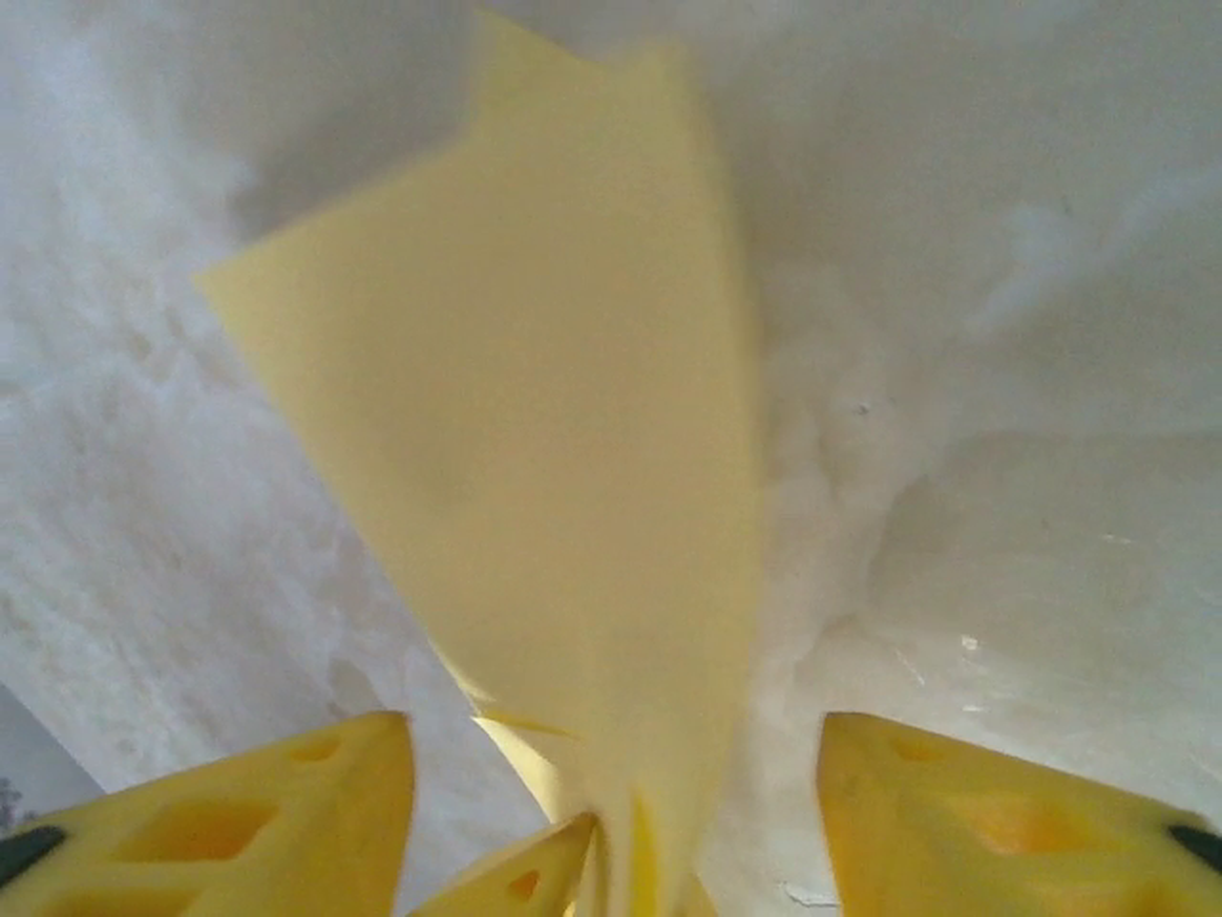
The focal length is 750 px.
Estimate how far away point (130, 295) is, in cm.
16.3
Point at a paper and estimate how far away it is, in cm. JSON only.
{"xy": [499, 344], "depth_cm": 10.8}
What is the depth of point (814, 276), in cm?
8.1
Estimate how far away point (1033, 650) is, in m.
0.09
